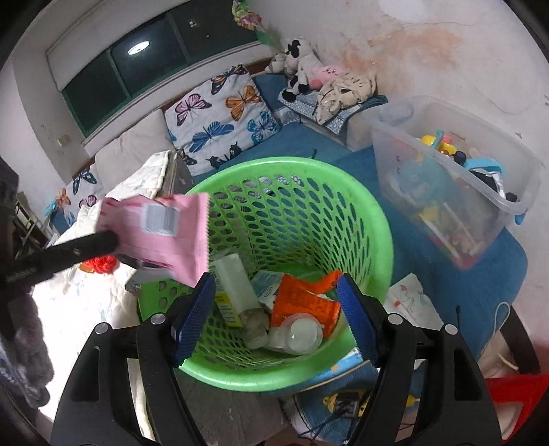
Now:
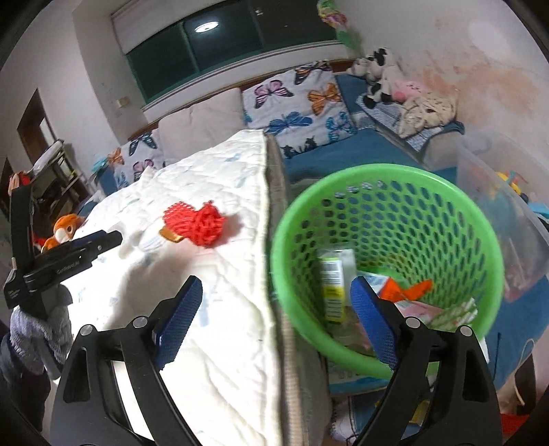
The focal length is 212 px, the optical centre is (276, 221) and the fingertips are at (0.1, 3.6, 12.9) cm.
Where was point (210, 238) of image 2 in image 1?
[104, 266]
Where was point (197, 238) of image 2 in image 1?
[96, 267]
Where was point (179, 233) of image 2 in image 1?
[88, 265]
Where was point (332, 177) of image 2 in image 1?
[208, 181]
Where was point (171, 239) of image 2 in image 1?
[88, 271]
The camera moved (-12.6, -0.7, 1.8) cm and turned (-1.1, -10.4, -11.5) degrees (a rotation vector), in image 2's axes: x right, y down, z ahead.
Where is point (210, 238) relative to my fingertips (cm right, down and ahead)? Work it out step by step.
In image 1: (104, 266)
Lens distortion: too large to triangulate
Depth by eye ≈ 24.2 cm
Right of the camera ≈ -7.8 cm
Down from the camera ≈ 2.1 cm
Offset = (right, down, depth) − fingertips = (-7.8, 2.1, 24.2) − (0.1, 3.6, 12.9) = (-7.9, -1.5, 11.3) cm
If I closed now, would that point be between the fingertips? no
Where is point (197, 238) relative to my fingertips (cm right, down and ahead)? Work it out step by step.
In image 1: (96, 267)
Lens distortion: too large to triangulate
Depth by eye ≈ 24.5 cm
Right of the camera ≈ -9.6 cm
Down from the camera ≈ 2.1 cm
Offset = (right, down, depth) − fingertips = (-9.6, 2.1, 24.5) − (0.1, 3.6, 12.9) = (-9.7, -1.5, 11.6) cm
If I closed now, would that point be between the fingertips? no
